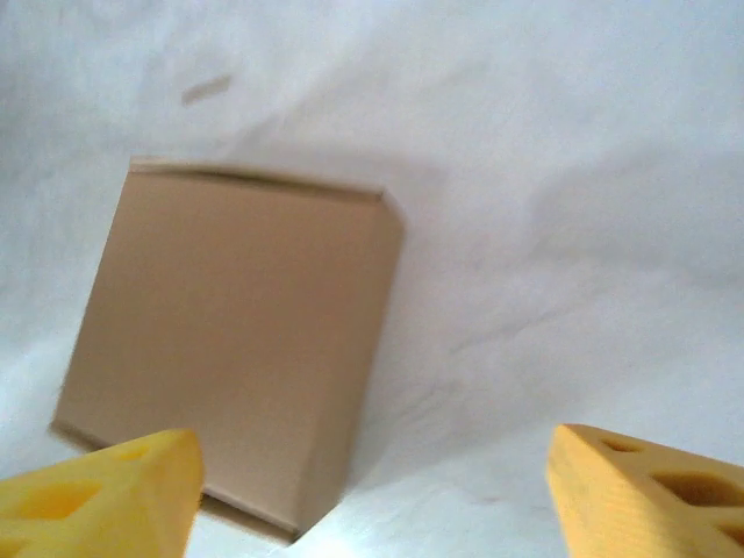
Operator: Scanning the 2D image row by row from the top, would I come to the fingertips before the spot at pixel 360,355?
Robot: no
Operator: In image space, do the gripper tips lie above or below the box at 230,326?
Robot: below
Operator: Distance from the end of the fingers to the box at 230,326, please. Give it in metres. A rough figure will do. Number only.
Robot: 0.14
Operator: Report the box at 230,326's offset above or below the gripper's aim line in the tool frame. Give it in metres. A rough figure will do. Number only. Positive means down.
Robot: 0.04
